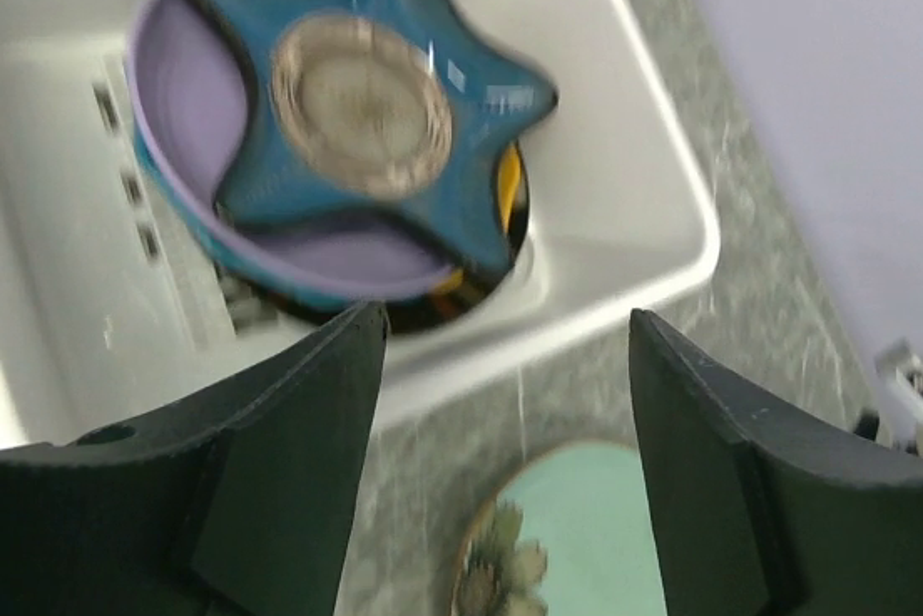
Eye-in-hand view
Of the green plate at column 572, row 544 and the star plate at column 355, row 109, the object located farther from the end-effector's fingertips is the green plate.
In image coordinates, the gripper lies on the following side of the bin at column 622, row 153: left.
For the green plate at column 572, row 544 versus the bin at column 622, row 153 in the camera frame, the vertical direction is down.
